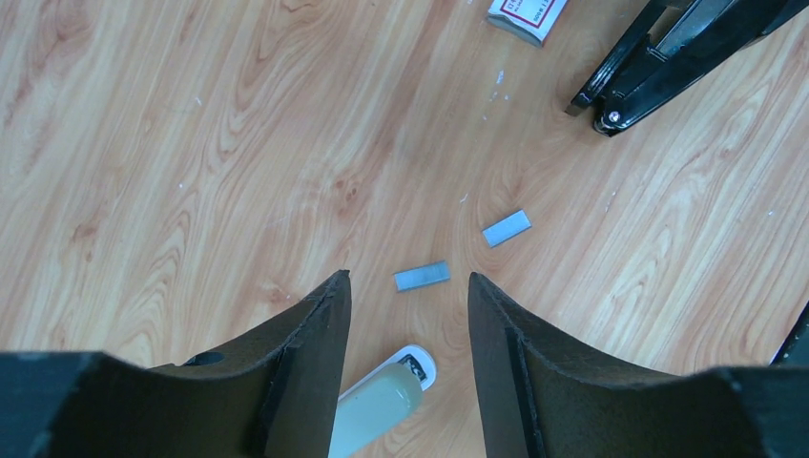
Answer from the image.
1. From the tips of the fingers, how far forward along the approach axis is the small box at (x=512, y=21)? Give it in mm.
175 mm in the pointing direction.
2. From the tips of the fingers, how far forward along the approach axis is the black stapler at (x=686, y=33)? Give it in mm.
139 mm in the pointing direction.
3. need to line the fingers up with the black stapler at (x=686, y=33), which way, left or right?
Pretty sure it's right.
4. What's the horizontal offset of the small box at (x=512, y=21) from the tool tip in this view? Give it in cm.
Maybe 6.2 cm to the right.
